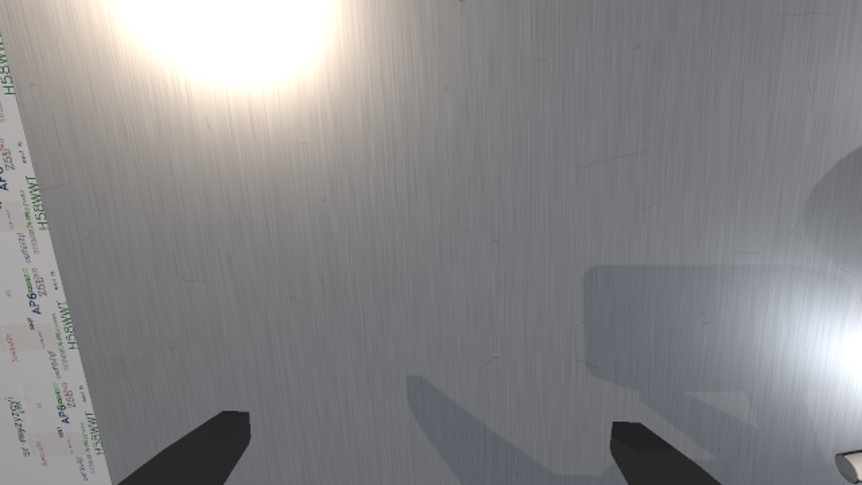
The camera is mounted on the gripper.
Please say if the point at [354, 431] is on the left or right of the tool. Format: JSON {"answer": "left"}
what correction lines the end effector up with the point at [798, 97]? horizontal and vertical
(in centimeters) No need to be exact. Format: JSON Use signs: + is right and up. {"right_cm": 12, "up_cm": 7}
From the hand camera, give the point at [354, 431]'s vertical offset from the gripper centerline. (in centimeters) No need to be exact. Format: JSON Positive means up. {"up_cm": -5}
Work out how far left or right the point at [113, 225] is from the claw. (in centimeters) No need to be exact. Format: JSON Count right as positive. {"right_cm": -11}
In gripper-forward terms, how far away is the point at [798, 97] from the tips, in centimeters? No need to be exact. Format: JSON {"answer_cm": 7}
